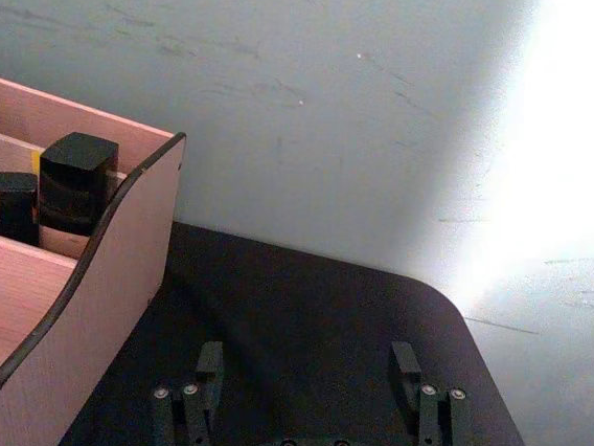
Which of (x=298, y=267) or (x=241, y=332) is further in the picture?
(x=298, y=267)

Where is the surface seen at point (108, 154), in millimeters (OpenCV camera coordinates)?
(-99, -36, 212)

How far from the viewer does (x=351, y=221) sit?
1.447ft

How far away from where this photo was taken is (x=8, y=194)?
0.660 ft

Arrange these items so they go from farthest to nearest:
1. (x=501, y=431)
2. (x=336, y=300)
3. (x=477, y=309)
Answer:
(x=477, y=309) > (x=336, y=300) > (x=501, y=431)

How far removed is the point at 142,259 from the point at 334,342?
0.582ft

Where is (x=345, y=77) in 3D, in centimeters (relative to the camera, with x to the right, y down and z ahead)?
(4.3, -12.8, 36.3)

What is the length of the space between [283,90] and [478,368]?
0.309 metres

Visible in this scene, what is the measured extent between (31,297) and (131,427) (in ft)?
0.319

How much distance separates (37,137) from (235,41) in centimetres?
17.3

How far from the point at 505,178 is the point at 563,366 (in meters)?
0.321

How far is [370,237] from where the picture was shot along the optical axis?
45.2 centimetres

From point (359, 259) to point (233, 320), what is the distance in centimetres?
18.2

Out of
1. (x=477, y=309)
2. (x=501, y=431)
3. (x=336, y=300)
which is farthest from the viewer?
(x=477, y=309)

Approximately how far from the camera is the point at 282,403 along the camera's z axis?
29.3 centimetres

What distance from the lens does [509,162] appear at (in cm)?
40.8

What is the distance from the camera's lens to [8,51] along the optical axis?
34.9 cm

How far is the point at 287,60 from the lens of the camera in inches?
13.97

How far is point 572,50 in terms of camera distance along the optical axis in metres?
0.354

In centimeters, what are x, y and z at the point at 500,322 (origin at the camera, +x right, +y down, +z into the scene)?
(25.7, 12.6, 52.2)

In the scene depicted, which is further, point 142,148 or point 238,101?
point 238,101

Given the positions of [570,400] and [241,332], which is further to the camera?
[570,400]

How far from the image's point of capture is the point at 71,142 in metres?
0.208
